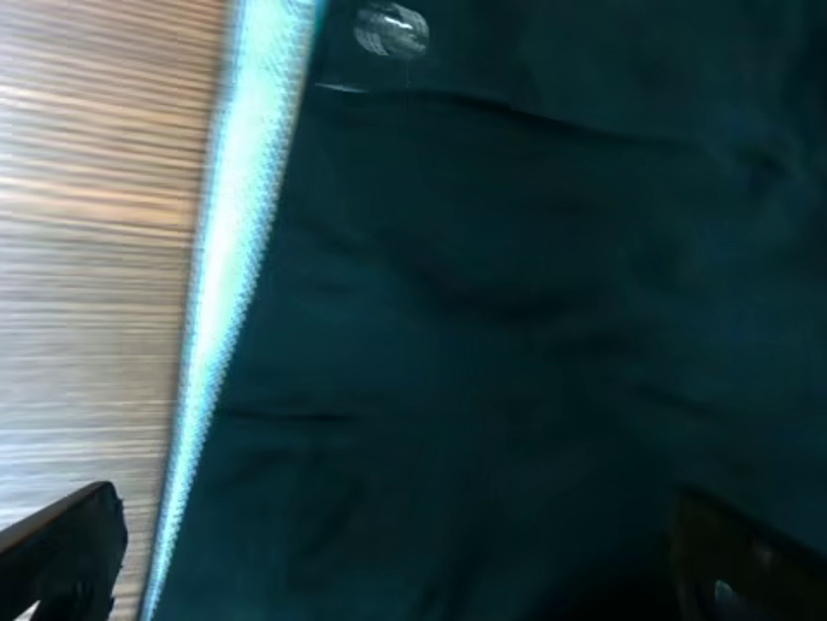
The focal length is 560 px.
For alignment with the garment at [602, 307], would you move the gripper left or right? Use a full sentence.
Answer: The garment lies to the gripper's right.
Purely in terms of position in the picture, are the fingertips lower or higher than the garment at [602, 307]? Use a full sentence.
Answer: The fingertips are lower in the picture.
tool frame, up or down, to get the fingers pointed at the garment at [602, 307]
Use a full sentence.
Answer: You'd move down.
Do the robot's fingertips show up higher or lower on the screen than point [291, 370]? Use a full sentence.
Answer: In the frame, the robot's fingertips appear lower than point [291, 370].
